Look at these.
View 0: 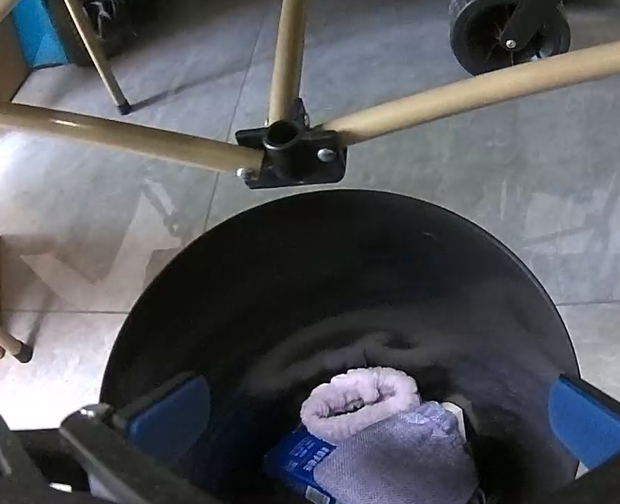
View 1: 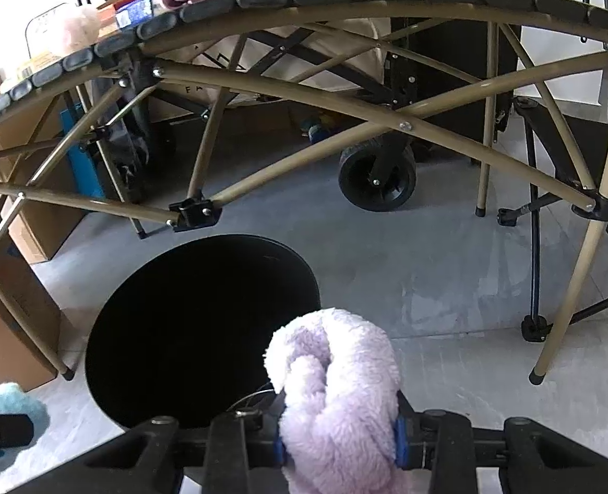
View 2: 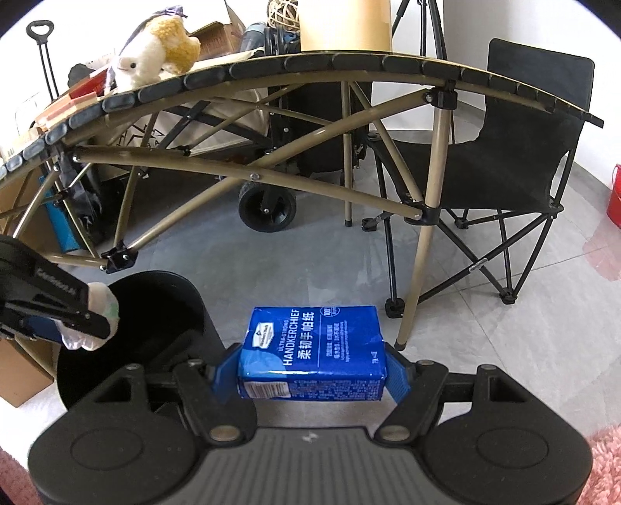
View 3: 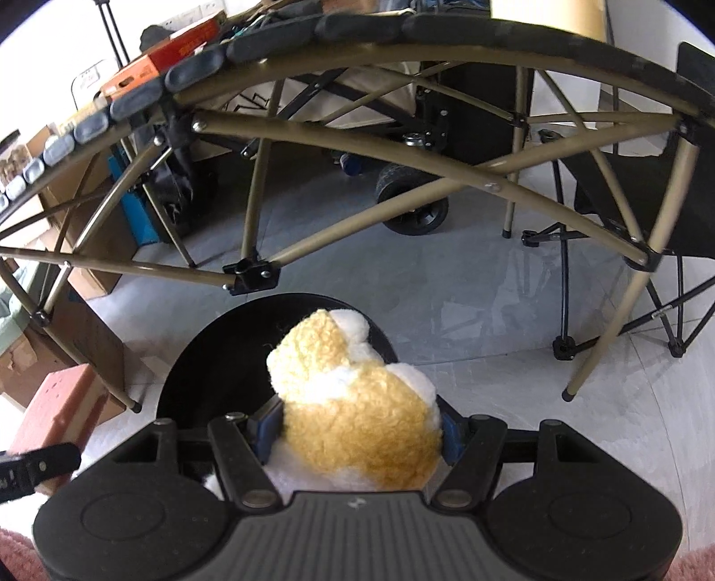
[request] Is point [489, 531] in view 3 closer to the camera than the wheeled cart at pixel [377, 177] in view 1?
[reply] Yes
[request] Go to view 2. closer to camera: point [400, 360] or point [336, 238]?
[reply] point [400, 360]
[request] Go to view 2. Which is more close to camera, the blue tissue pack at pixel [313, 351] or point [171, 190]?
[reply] blue tissue pack at pixel [313, 351]
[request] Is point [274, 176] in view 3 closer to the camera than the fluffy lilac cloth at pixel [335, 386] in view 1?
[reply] No
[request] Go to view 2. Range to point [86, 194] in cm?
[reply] 64.9
